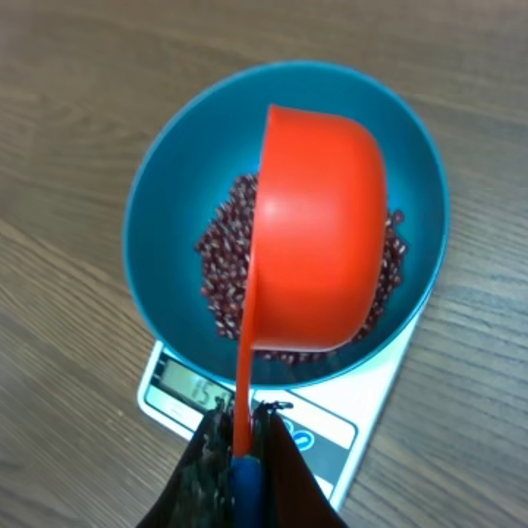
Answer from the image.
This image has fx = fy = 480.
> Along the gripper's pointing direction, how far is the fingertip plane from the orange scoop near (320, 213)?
1.1 cm
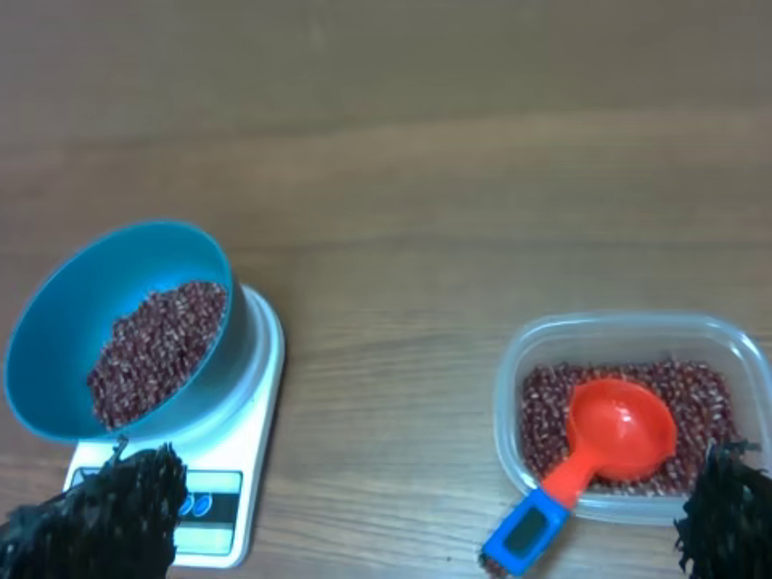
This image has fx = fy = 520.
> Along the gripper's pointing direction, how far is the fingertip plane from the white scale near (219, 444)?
23.0 cm
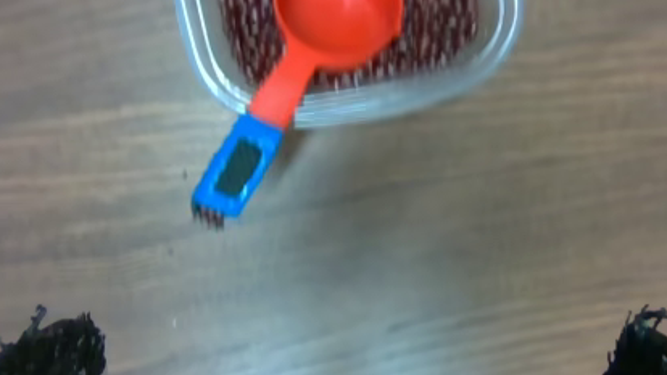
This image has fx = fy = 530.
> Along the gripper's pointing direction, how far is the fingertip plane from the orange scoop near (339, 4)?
21.1 cm
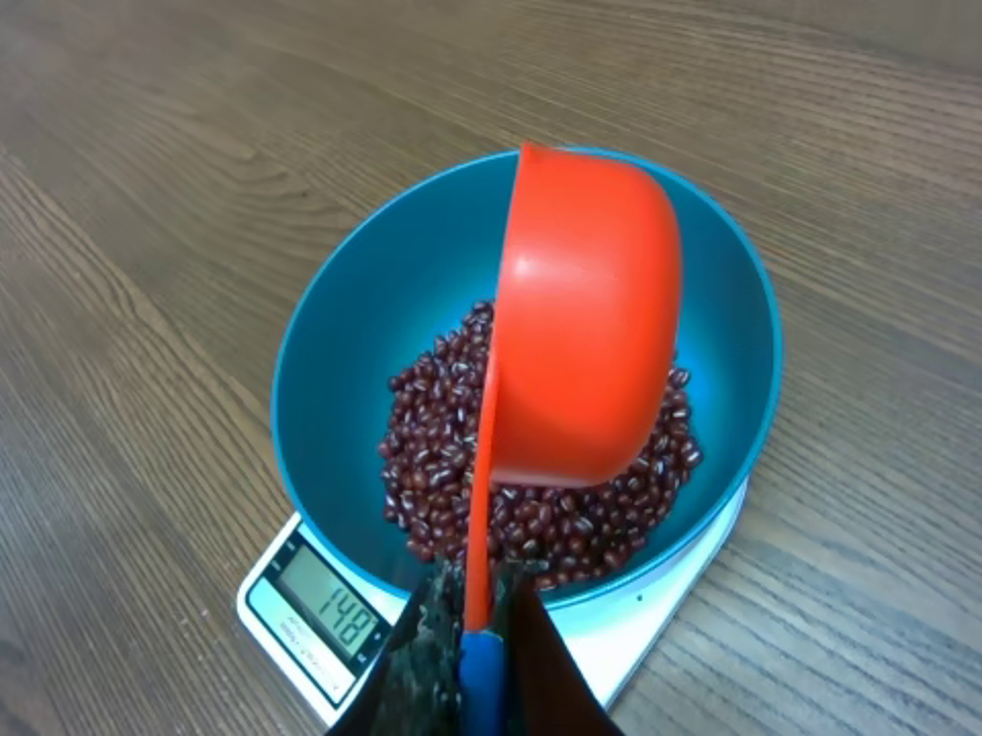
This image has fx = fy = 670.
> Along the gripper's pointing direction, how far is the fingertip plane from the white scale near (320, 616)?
13.8 cm
